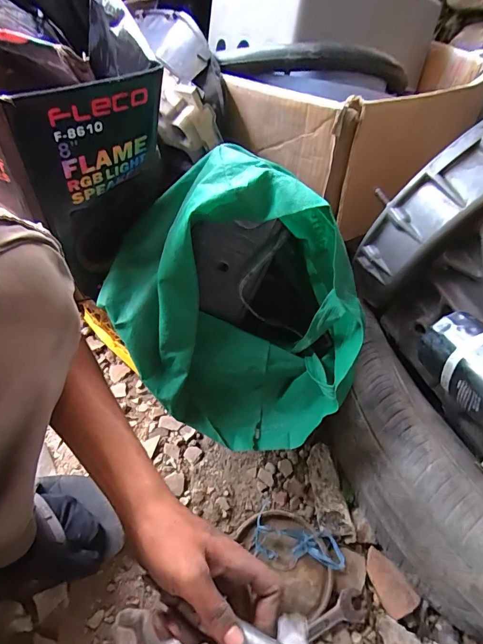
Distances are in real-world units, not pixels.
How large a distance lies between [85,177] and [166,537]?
1.131ft

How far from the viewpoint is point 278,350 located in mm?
467

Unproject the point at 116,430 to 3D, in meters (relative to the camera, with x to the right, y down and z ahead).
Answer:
(-0.109, 0.095, 0.320)

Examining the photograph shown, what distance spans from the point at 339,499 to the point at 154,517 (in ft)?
1.125

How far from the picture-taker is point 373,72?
0.524 m

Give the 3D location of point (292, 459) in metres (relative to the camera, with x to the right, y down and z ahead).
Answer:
(0.079, 0.215, 0.576)

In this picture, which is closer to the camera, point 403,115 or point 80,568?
point 80,568

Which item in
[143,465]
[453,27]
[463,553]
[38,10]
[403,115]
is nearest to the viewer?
[143,465]

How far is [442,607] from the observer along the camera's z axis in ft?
1.391

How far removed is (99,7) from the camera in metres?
0.383

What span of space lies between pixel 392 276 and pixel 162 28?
0.485 metres

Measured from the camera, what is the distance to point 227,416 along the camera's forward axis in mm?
512

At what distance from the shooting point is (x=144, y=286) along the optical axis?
46.9cm

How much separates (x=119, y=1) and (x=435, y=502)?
1.975 feet

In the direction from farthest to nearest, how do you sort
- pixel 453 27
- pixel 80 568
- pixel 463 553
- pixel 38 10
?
pixel 453 27 > pixel 38 10 > pixel 80 568 > pixel 463 553

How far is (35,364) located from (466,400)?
37.2cm

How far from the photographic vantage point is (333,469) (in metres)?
0.557

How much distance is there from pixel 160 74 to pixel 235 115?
0.195m

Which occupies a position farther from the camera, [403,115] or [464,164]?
[403,115]

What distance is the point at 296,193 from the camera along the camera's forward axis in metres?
0.318

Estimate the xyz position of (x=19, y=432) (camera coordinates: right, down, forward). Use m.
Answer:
(-0.160, 0.080, 0.265)

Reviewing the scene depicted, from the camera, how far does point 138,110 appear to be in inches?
14.58

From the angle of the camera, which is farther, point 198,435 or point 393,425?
point 198,435
